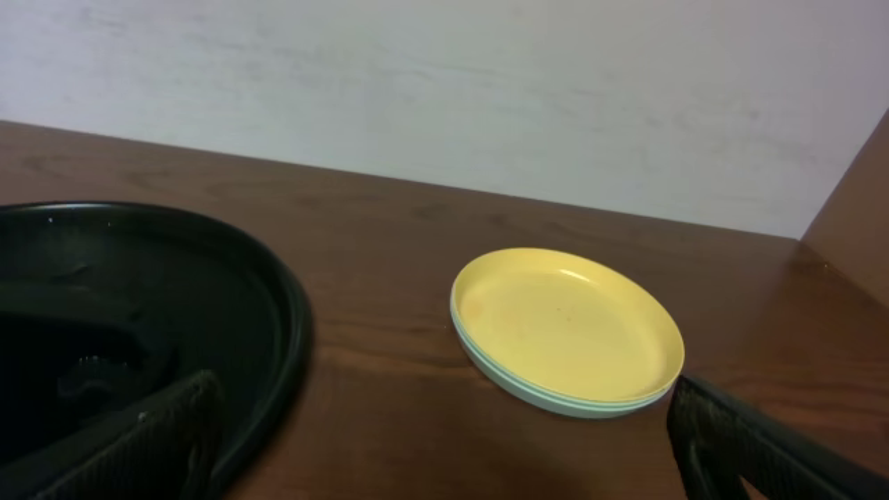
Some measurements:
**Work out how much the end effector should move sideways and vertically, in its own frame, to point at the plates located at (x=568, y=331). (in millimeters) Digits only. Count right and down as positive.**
(105, 148)

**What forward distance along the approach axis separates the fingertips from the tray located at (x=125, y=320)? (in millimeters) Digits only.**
187

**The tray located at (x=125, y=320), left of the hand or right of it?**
left

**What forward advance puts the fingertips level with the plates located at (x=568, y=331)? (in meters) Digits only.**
0.242

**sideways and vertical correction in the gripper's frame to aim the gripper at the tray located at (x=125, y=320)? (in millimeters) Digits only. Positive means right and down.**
(-219, 102)

